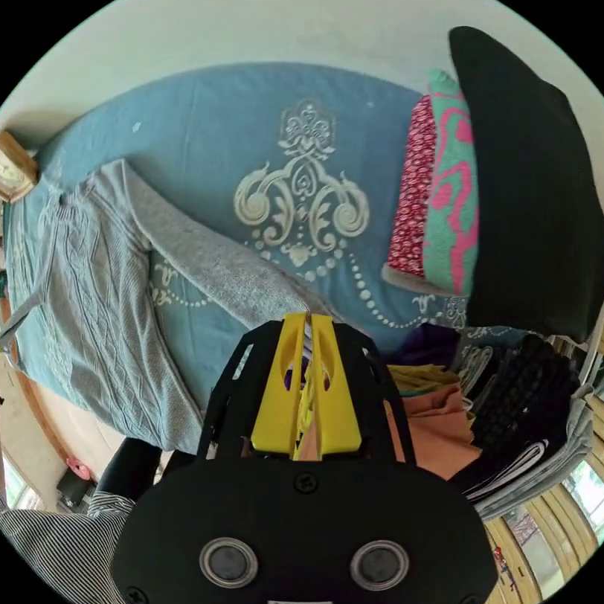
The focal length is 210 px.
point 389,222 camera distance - 485 mm
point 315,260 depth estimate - 503 mm
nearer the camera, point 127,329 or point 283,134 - Point 283,134
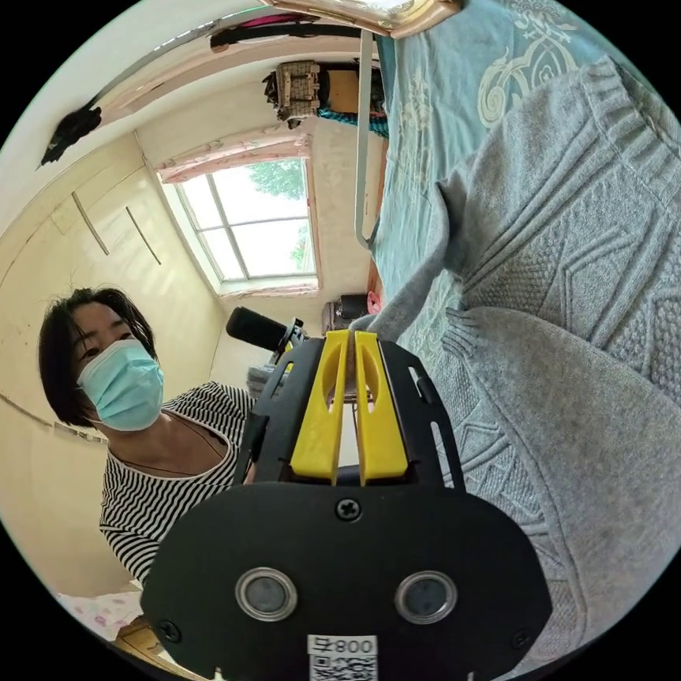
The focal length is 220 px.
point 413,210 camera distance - 587 mm
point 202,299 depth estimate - 4799 mm
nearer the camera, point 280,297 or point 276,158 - Point 276,158
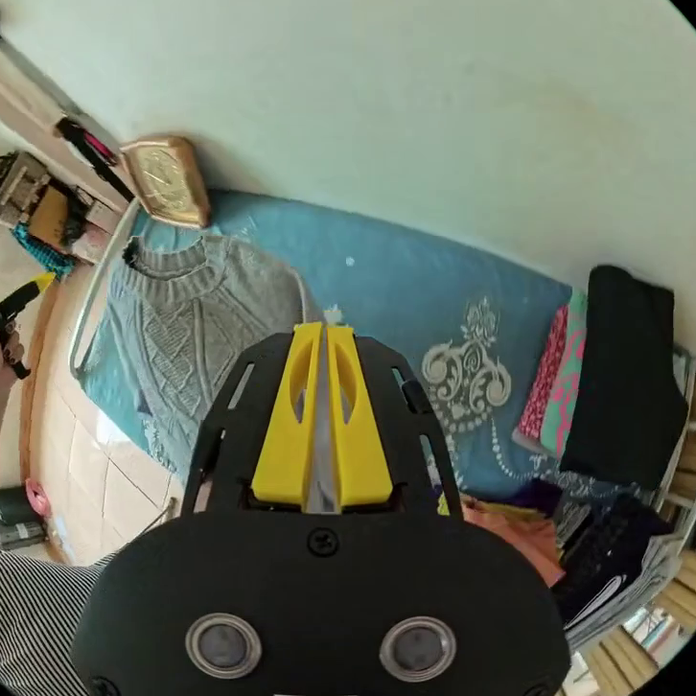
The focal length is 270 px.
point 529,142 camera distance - 411 mm
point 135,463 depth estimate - 1766 mm
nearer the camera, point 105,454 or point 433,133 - Point 433,133
